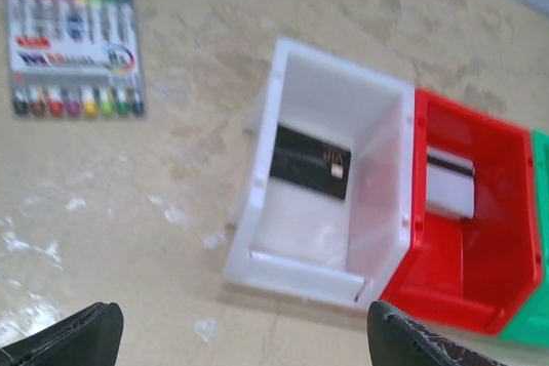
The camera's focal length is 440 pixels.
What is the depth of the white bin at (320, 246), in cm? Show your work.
Real size: about 18.4 cm
Edge pixels: (304, 297), (354, 64)
Apparent size = sqrt((354 - 304)^2 + (297 - 64)^2) = 238 px
Depth = focal length * real size / apparent size = 440 * 18.4 / 238 = 34.0 cm
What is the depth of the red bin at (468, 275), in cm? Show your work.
Real size: about 18.1 cm
Edge pixels: (455, 326), (490, 117)
Apparent size = sqrt((490 - 455)^2 + (326 - 117)^2) = 212 px
Depth = focal length * real size / apparent size = 440 * 18.1 / 212 = 37.6 cm
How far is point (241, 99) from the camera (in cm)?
39.6
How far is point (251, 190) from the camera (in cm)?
28.7
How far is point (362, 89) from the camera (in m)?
0.35
